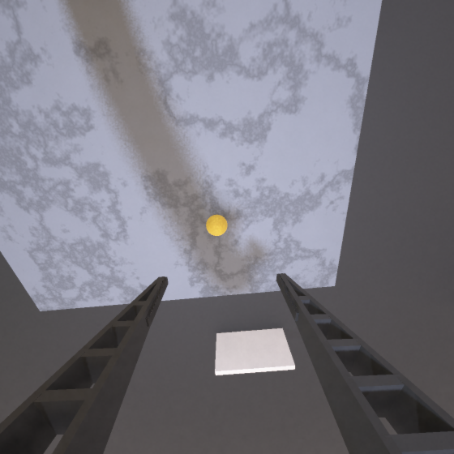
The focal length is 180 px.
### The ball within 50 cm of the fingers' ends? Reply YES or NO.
YES

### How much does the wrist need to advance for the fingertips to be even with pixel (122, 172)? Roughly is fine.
25 cm more.

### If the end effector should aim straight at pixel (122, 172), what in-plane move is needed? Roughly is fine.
19 cm left and 5 cm up should do it.

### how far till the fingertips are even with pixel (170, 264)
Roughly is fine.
Pixel (170, 264): 26 cm.

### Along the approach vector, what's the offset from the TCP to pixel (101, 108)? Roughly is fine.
Roughly 25 cm ahead of the tips.

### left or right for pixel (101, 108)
Left, I think.

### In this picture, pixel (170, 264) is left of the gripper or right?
From what I can see, left.

